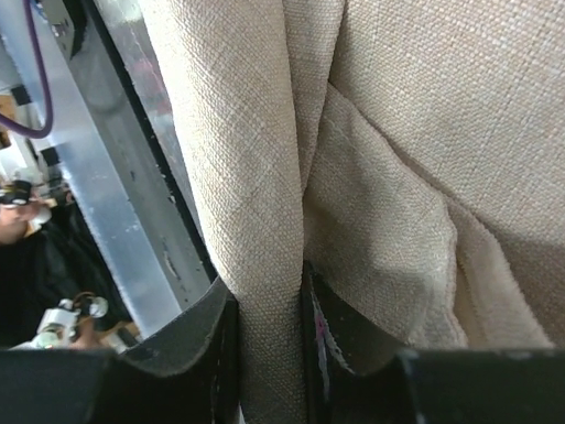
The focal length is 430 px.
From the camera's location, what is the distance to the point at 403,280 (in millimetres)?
115

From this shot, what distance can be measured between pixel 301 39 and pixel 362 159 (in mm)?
35

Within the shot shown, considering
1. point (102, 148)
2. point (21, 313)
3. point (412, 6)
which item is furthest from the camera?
point (21, 313)

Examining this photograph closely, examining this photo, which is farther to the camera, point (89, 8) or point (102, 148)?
point (102, 148)

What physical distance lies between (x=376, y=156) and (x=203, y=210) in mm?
46

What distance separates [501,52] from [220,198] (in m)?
0.07

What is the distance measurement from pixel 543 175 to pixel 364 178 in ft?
0.14

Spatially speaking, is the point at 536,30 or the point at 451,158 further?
the point at 451,158

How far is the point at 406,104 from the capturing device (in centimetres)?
10.3

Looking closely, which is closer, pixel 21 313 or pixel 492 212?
pixel 492 212

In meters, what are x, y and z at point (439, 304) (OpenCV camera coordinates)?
(0.038, 0.023, 0.105)

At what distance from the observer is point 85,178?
566 mm

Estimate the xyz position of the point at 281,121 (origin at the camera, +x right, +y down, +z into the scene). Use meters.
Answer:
(0.000, -0.022, 0.105)

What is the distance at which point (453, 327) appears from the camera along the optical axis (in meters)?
0.10

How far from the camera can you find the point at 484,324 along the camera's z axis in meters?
0.10

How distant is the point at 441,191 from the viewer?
103 millimetres

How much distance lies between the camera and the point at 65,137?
0.55 metres

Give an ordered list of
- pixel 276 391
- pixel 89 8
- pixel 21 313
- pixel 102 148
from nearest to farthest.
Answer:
pixel 276 391, pixel 89 8, pixel 102 148, pixel 21 313

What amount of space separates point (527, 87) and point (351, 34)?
4.4 centimetres

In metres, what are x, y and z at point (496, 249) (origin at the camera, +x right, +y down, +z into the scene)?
(0.046, 0.008, 0.094)

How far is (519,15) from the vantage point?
7.5cm

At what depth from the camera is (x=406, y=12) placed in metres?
0.09

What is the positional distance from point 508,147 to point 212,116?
2.55 inches
